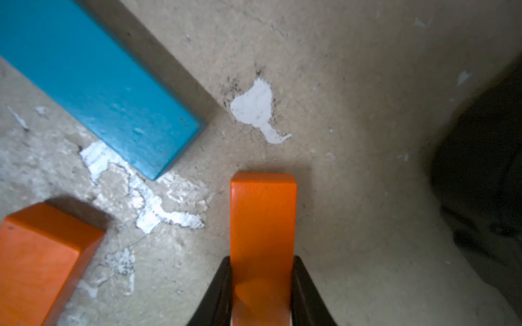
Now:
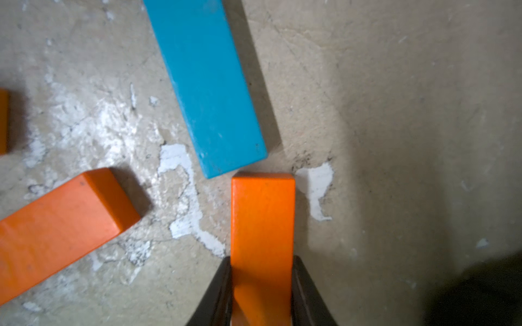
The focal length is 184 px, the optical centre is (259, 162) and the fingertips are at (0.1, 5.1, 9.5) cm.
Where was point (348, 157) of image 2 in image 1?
[277, 59]
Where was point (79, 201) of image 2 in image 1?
[21, 246]
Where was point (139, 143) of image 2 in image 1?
[57, 161]
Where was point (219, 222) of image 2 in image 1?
[181, 196]
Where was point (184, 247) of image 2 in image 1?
[162, 236]
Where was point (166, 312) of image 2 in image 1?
[180, 299]
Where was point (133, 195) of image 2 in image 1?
[84, 215]
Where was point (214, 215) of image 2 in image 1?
[172, 192]
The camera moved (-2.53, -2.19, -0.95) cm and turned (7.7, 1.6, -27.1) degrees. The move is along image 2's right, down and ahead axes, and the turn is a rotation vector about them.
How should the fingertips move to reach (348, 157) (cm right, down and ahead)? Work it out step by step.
Same point in image 1: (277, 59)
Lens distortion: small, but non-square pixels can throw off triangulation
Depth ~ 9.8 cm
Right of the camera = (x - centre x) * depth / focal length = (348 - 259) * 9.8 / 184 = 4.7 cm
Down from the camera = (y - centre y) * depth / focal length = (157 - 162) * 9.8 / 184 = -0.3 cm
Offset = (right, down, depth) - fingertips = (4.7, -0.3, 9.8) - (0.1, 5.1, 9.5) = (4.6, -5.4, 0.3) cm
Is that point where the fingertips would close? no
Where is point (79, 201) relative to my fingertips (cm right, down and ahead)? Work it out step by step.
Same point in image 1: (21, 246)
Lens distortion: small
With the camera's turn undone = (21, 246) rotated by (-7.7, -1.6, 27.1) degrees = (-20, 149)
Parallax in x = -20 - 79 = -99 px
Pixels from centre = -20 - 259 = -279 px
Depth = (focal length * move right - pixels from centre * move ahead) / parallax = (184 * (-2.53) - (-279) * (-0.95)) / (-99) = (-465.52 - 265.05) / (-99) = -730.57 / (-99) = 7.4 cm
Right of the camera = (x - centre x) * depth / focal length = (79 - 259) * 7.4 / 184 = -7.2 cm
Down from the camera = (y - centre y) * depth / focal length = (201 - 162) * 7.4 / 184 = 1.6 cm
Offset = (right, down, depth) - fingertips = (-7.2, 1.6, 7.4) - (0.1, 5.1, 9.5) = (-7.3, -3.5, -2.1) cm
Is that point where the fingertips would close? no
